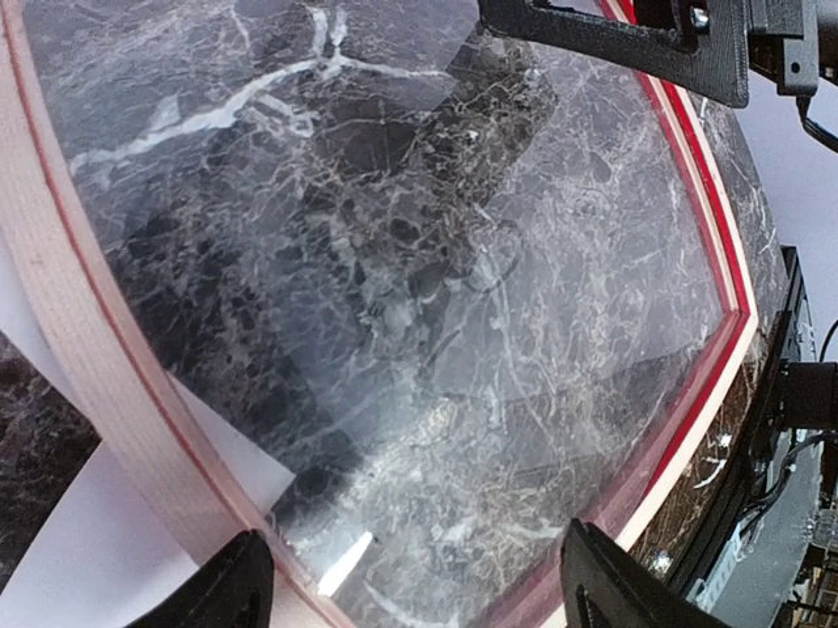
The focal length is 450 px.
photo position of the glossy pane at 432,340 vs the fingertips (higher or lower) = higher
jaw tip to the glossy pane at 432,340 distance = 3 inches
